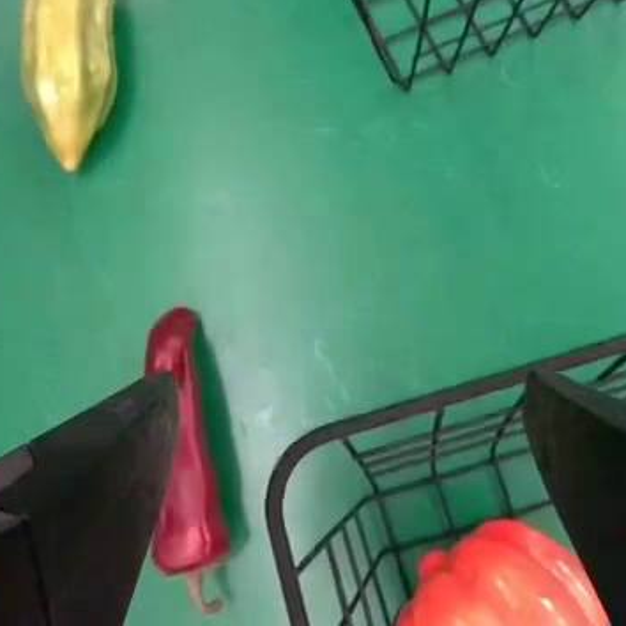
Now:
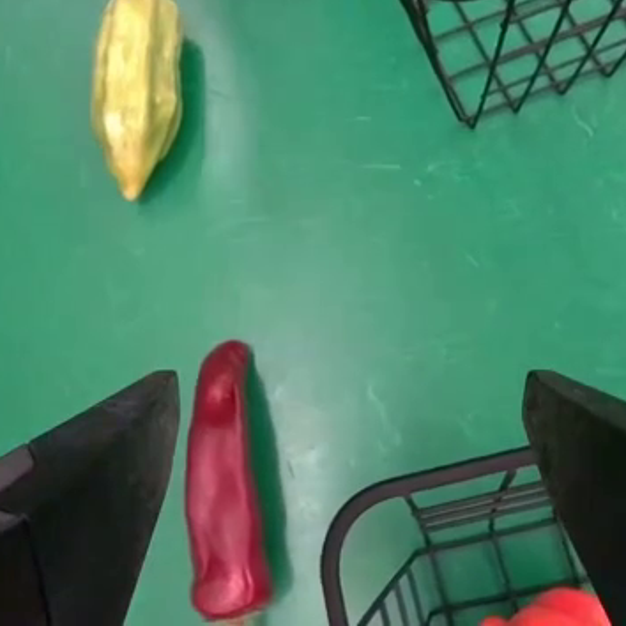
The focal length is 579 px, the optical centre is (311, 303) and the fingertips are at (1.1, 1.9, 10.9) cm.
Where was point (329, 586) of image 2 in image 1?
[273, 526]
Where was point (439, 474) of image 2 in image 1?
[373, 417]
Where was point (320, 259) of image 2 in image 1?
[263, 222]
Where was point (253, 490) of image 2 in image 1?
[207, 451]
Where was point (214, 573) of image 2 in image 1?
[172, 530]
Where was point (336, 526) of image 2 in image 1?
[278, 472]
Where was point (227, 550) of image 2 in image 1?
[184, 508]
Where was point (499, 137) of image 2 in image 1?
[433, 97]
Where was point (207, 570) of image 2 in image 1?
[165, 528]
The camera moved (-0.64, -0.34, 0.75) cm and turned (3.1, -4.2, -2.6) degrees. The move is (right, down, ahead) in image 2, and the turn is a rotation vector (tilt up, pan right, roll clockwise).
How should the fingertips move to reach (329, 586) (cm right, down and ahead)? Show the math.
Same point in image 1: (273, 526)
Lens distortion: small
Without the rotation = (273, 526) rotated by (-3.1, 4.2, 2.6) degrees = (304, 561)
Shift in x = 304 − 329 = -25 px
Pixels from centre = 304 − 311 = -7 px
Depth = (focal length × move right − pixels from centre × move ahead) / shift = (579 × (-0.64) − (-7) × 0.75) / (-25) = (-370.56 − (-5.25)) / (-25) = -365.31 / (-25) = 14.6 cm
Right of the camera = (x − centre x) × depth / focal length = (329 − 311) × 14.6 / 579 = 0.5 cm
Down from the camera = (y − centre y) × depth / focal length = (586 − 303) × 14.6 / 579 = 7.1 cm
From the fingertips = (right, down, depth) − fingertips = (0.5, 7.1, 14.6) − (1.1, 1.9, 10.9) = (-0.6, 5.2, 3.7) cm
Between the fingers? no
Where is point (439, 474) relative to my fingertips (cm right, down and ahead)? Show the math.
Same point in image 1: (373, 417)
Lens distortion: small
Without the rotation = (373, 417) rotated by (-3.1, 4.2, 2.6) degrees = (411, 455)
Shift in x = 411 − 439 = -28 px
Pixels from centre = 411 − 311 = 100 px
Depth = (focal length × move right − pixels from centre × move ahead) / shift = (579 × (-0.64) − 100 × 0.75) / (-28) = (-370.56 − 75) / (-28) = -445.56 / (-28) = 15.9 cm
Right of the camera = (x − centre x) × depth / focal length = (439 − 311) × 15.9 / 579 = 3.5 cm
Down from the camera = (y − centre y) × depth / focal length = (474 − 303) × 15.9 / 579 = 4.7 cm
From the fingertips = (right, down, depth) − fingertips = (3.5, 4.7, 15.9) − (1.1, 1.9, 10.9) = (2.4, 2.8, 5.0) cm
Between the fingers? no
